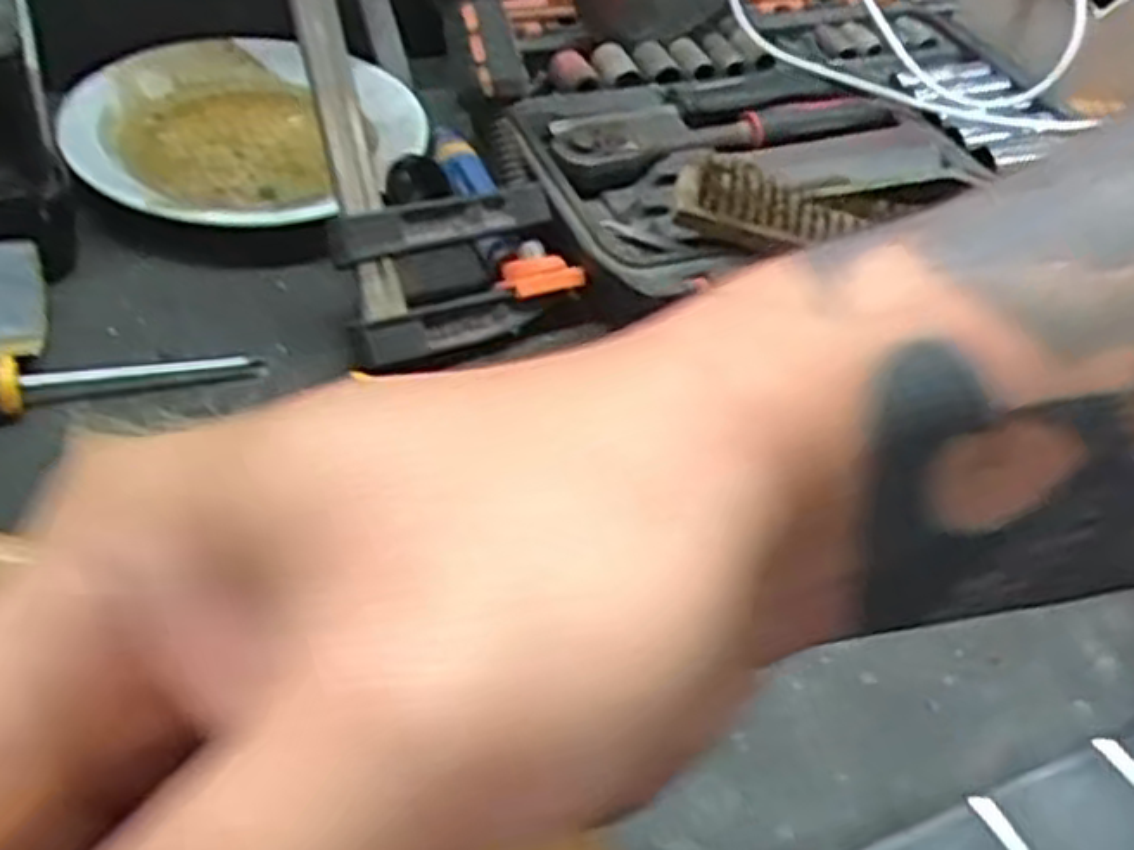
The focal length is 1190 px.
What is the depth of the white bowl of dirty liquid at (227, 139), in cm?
47.4
